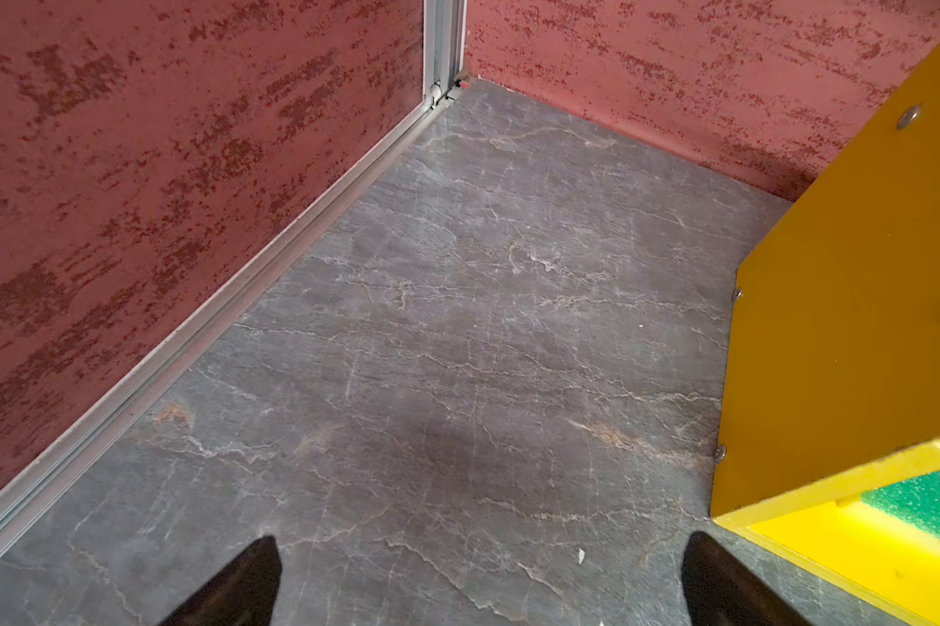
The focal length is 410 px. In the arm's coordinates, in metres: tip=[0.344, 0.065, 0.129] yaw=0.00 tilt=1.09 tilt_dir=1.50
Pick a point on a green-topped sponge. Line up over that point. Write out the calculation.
Green-topped sponge: at (939, 510)
Where the gripper would land: (445, 599)
Gap right in the image ≈ 0.248 m
Gap up in the image ≈ 0.033 m
Image right, in the arm's axes = (cos(yaw), sin(yaw)) = (cos(0.00), sin(0.00)) = (1.000, 0.000)
Image up, in the arm's axes = (-sin(yaw), cos(yaw)) = (0.000, 1.000)
Move = gap right * image right + gap up * image up = 0.248 * (1.000, 0.000) + 0.033 * (0.000, 1.000) = (0.248, 0.033) m
Goal = tip + move = (0.344, 0.065) + (0.248, 0.033) = (0.592, 0.098) m
Distance to move = sqrt(0.248^2 + 0.033^2) = 0.250 m
Lined up already (within 0.02 m)? 0.250 >= 0.02, so no
